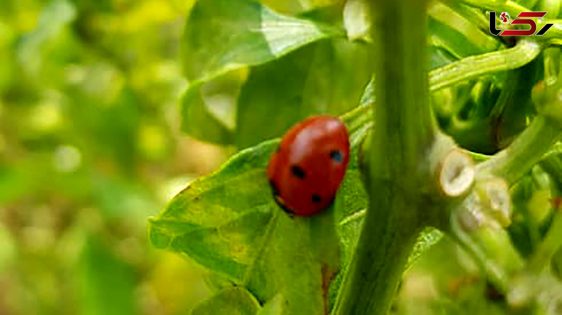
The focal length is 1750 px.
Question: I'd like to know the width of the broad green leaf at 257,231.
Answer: I'd put it at 1.3 cm.

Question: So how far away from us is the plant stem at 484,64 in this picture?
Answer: About 12.7 cm from the camera.

